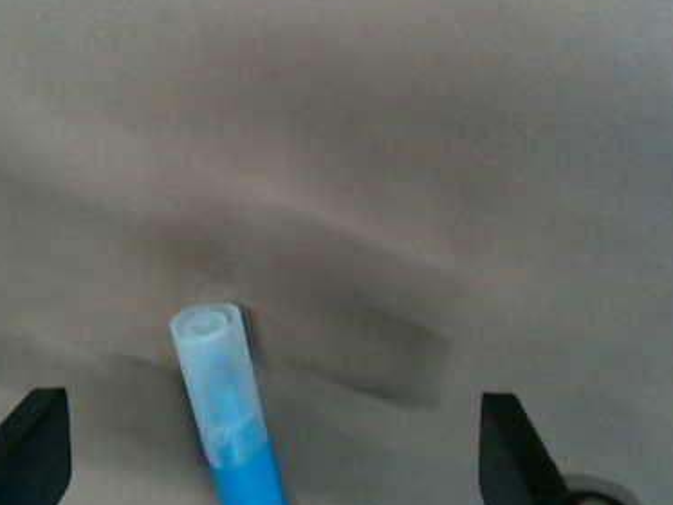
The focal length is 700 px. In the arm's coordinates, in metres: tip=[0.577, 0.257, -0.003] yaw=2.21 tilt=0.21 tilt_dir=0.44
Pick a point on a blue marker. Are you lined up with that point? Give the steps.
Blue marker: at (233, 444)
Going straight down, the gripper lands at: (284, 403)
Offset right in the picture: about -0.011 m
Offset up in the picture: about -0.006 m
Picture right, in the arm's axes = (cos(yaw), sin(yaw)) = (cos(2.21), sin(2.21)) = (-0.597, 0.803)
Picture up, in the arm's axes = (-sin(yaw), cos(yaw)) = (-0.803, -0.597)
Move = offset right * picture right + offset up * picture up = -0.011 * (-0.597, 0.803) + (-0.006) * (-0.803, -0.597) = (0.011, -0.005) m
Target = tip + move = (0.577, 0.257) + (0.011, -0.005) = (0.588, 0.252) m
Distance to move = sqrt(0.011^2 + (-0.005)^2) = 0.012 m
Lined up (within 0.02 m)? 0.012 < 0.02, so yes
